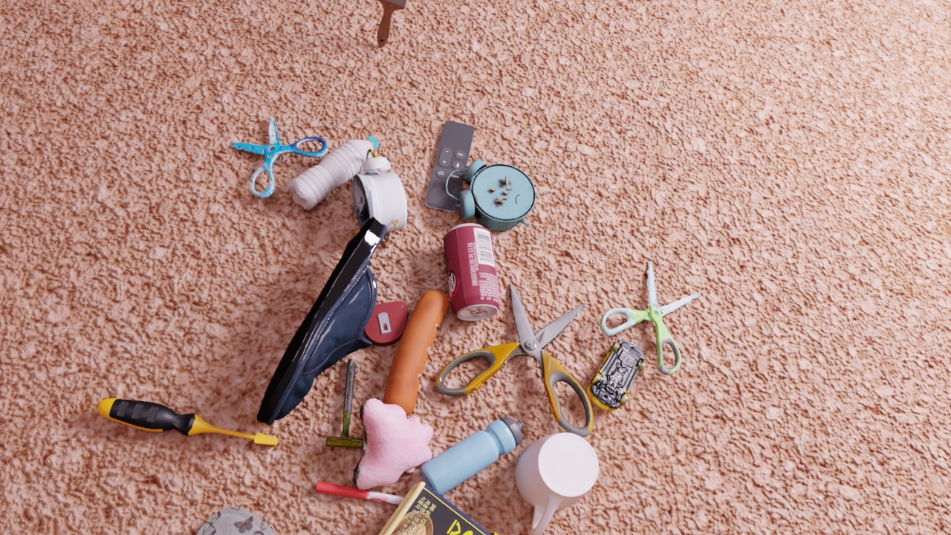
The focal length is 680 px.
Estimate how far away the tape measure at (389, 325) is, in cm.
84.4
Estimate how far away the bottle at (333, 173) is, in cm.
90.8
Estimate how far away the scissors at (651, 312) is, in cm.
89.6
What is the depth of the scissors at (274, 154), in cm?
91.2
